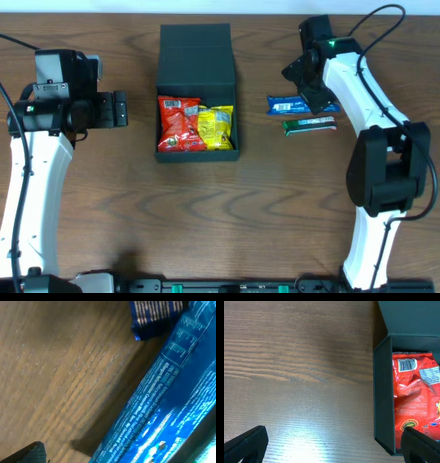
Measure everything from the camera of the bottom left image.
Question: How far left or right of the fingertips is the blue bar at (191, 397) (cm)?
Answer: right: 3.6 cm

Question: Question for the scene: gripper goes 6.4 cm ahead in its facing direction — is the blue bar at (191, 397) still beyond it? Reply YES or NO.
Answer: NO

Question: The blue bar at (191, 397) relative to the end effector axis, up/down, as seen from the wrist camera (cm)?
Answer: up: 1.8 cm

